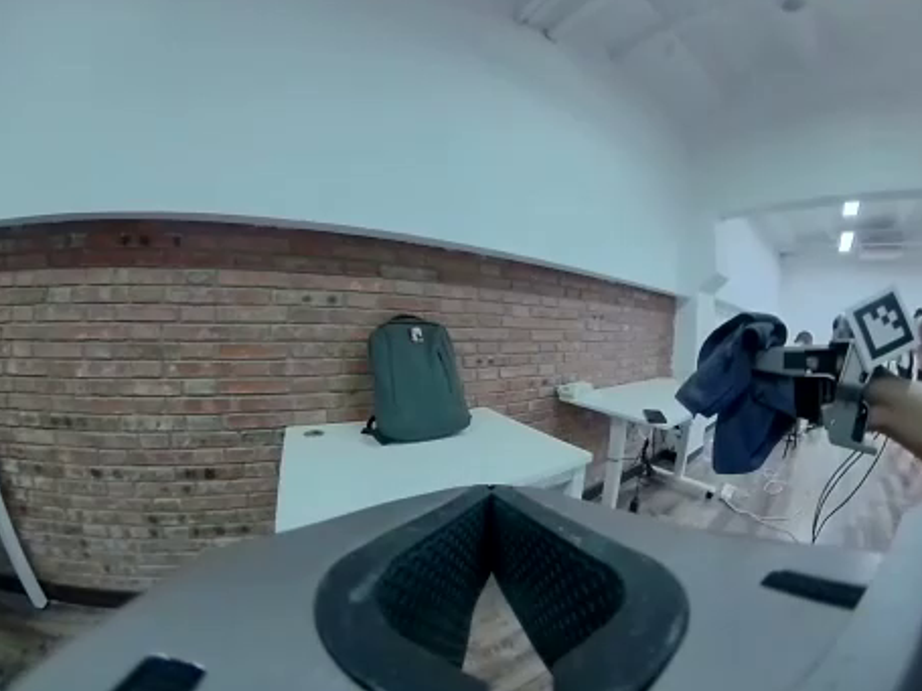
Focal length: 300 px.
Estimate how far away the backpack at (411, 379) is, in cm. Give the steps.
True span: about 27.4 cm
Endpoints: (373, 379), (461, 379)
Apparent span = 461 - 373 = 88 px
Distance = focal length * true span / apparent span = 300 * 27.4 / 88 = 93.4 cm
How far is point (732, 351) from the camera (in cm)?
30.5
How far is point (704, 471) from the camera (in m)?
2.028
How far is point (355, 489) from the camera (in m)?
0.603
